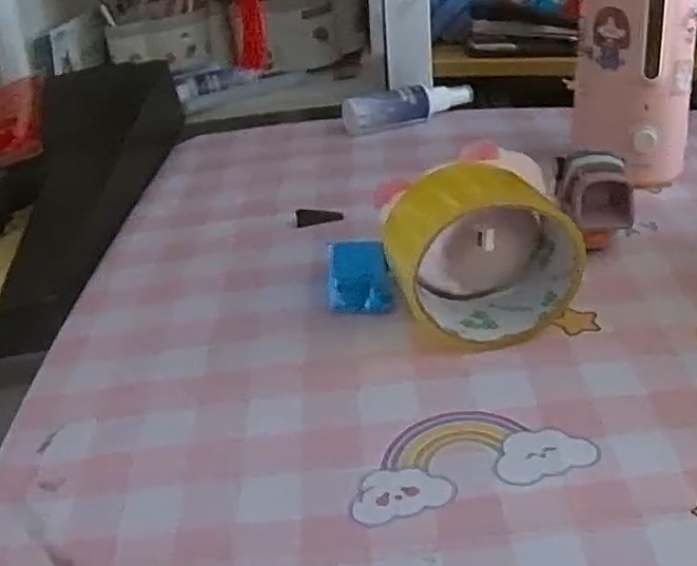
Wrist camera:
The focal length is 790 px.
**Question:** Is the point at x=442, y=554 less than 0.6 m from the camera?
1: Yes 2: No
**Answer:** 1

**Question:** distance camera the point at x=167, y=5
1: 0.86 m 2: 0.46 m
**Answer:** 1

**Question:** the point at x=6, y=25 further from lens than the point at x=397, y=225
1: Yes 2: No
**Answer:** 1

